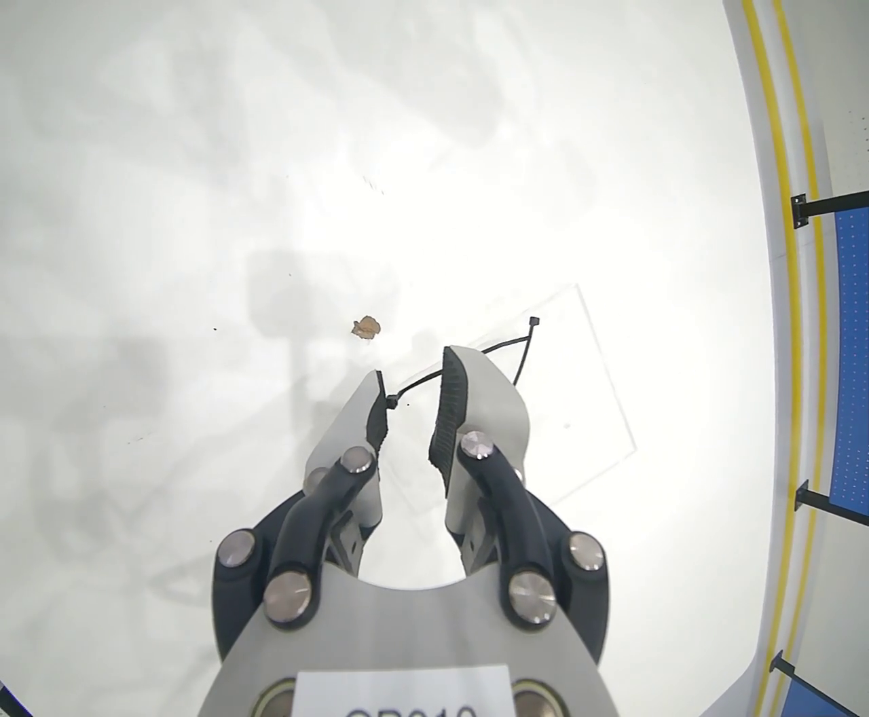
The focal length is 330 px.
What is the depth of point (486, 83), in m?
0.17
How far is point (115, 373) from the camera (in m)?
0.14
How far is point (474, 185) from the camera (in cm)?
17.7
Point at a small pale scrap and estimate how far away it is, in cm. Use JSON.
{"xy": [366, 329], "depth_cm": 16.7}
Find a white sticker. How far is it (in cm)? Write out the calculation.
Position in the image: (451, 690)
Opposite edges: (295, 691), (511, 691)
Apparent size = 511 - 295 = 216 px
True size ≈ 3.2 cm
Depth = focal length · true size / apparent size = 330 · 3.2 / 216 = 4.9 cm
